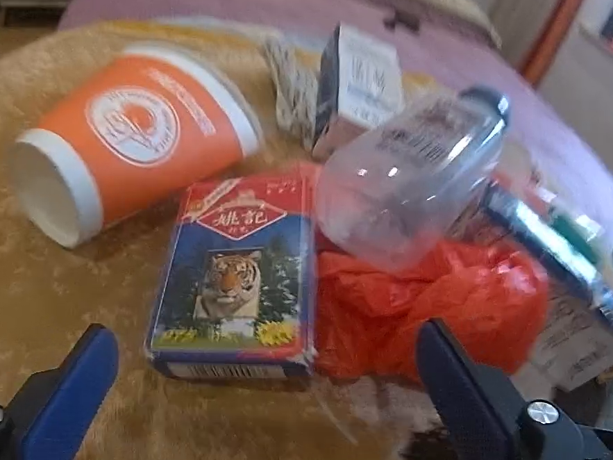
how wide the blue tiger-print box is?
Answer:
roughly 2.3 in
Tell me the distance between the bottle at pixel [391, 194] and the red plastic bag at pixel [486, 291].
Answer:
Approximately 2.2 in.
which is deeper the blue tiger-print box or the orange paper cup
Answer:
The orange paper cup sits farther back.
